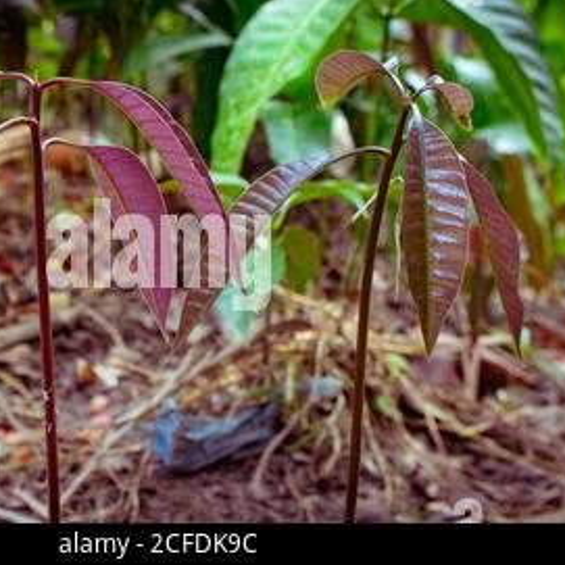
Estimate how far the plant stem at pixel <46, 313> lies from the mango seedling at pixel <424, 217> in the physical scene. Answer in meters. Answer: 0.213 m
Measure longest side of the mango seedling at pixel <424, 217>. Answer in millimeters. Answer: 224 mm
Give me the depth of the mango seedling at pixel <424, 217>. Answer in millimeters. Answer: 722 mm
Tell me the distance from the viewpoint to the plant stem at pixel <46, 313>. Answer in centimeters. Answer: 78.6 cm
